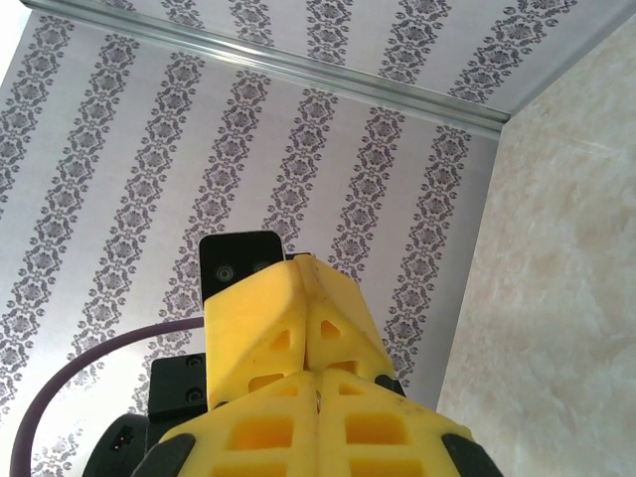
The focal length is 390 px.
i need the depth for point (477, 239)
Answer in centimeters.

~66.4 cm.

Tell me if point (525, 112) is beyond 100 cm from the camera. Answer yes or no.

No.

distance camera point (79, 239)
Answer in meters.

~0.728 m.

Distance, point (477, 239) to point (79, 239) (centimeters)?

~72.3 cm.

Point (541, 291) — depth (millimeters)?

~435 mm.

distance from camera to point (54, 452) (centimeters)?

~69.4 cm.

